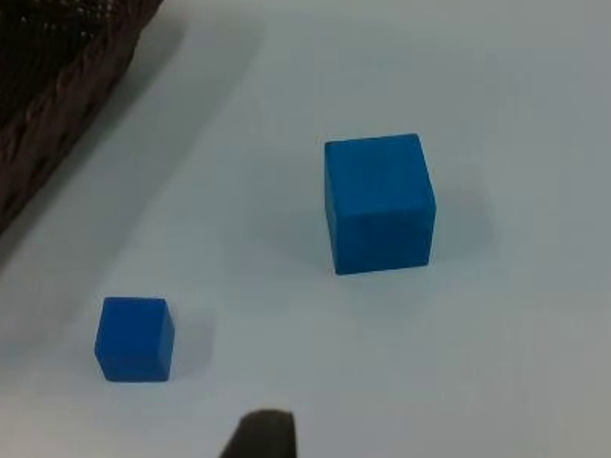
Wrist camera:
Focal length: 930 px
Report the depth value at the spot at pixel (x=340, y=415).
Approx. 43.2cm.
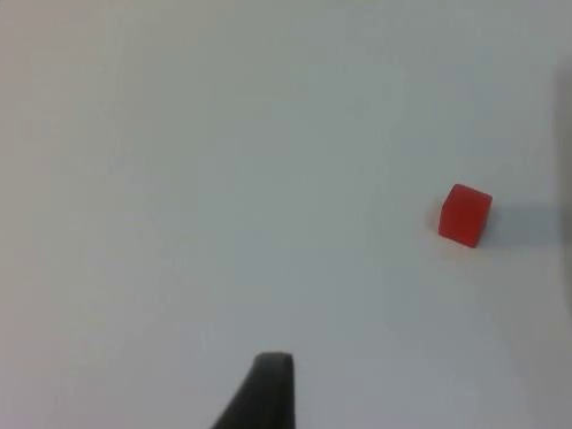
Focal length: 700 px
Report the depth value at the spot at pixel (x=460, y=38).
Approx. 64.9cm.
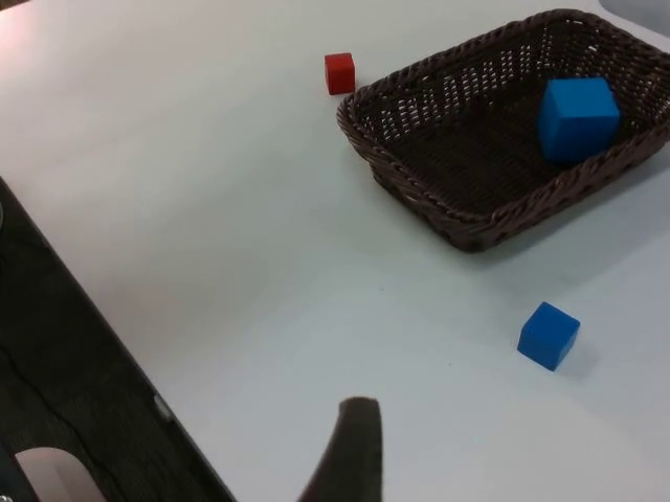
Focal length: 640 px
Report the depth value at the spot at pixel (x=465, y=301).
Approx. 48.5cm.
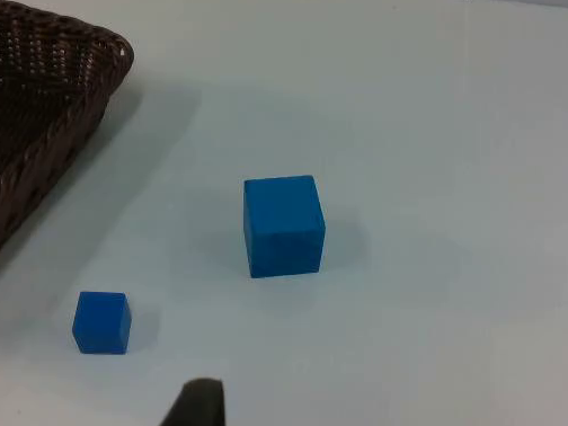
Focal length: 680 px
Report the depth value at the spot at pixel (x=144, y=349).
Approx. 44.0cm.
